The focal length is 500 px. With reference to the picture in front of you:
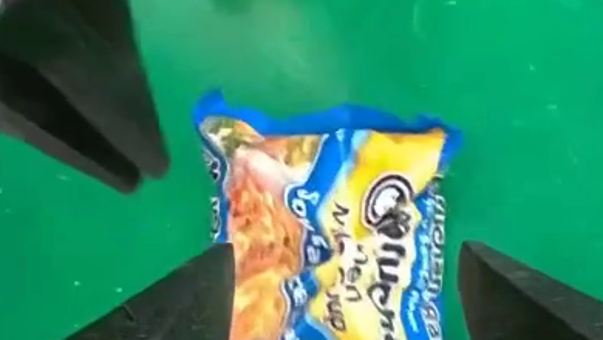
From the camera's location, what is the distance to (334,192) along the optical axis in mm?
192

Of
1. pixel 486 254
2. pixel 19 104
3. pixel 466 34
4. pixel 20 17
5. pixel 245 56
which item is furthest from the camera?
pixel 245 56

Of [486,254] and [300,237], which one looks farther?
[300,237]

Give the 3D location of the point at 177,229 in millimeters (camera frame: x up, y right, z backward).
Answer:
(-31, -65, -263)

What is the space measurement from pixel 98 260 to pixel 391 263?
0.582 ft

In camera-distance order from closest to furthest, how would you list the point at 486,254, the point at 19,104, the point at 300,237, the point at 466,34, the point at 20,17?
the point at 486,254, the point at 20,17, the point at 19,104, the point at 300,237, the point at 466,34

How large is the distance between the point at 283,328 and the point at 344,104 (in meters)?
0.109

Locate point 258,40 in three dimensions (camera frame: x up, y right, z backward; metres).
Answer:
(0.069, -0.023, -0.272)

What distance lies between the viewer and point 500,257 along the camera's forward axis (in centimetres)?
9.4

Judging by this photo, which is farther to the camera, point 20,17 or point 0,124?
point 0,124

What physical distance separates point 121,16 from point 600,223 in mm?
185

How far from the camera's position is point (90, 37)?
152 mm

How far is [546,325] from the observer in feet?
0.236

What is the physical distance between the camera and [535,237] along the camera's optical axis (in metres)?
0.193

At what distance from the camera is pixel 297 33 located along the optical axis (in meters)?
0.263

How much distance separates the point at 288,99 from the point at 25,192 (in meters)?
0.185

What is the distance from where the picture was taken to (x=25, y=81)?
16.6 cm

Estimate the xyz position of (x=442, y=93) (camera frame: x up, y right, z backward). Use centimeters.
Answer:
(3.4, 6.3, -22.2)

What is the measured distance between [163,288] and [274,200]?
0.388 ft

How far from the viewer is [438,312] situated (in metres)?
0.180

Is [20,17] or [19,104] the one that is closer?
[20,17]

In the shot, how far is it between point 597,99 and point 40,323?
0.303 m

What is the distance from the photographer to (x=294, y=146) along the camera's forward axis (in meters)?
0.204
